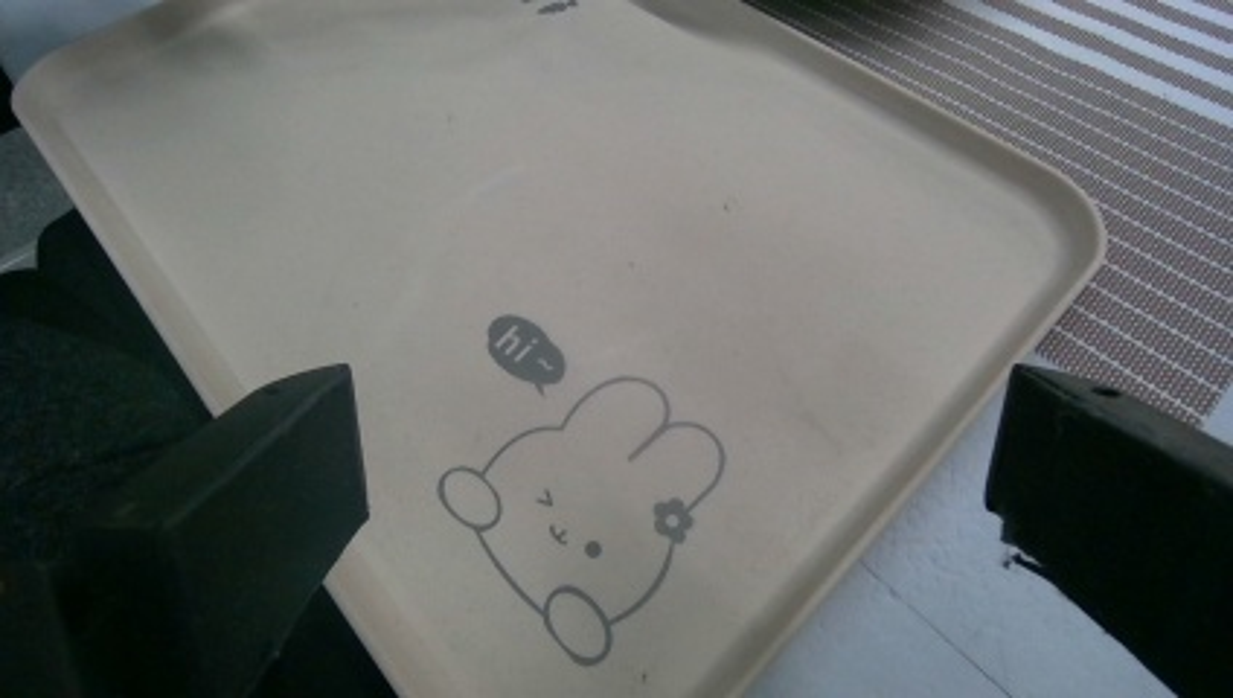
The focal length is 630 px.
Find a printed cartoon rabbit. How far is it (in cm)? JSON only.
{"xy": [583, 524], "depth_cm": 17.9}
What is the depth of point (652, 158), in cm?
25.1
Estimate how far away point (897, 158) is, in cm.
24.6
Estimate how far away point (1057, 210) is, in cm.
22.4
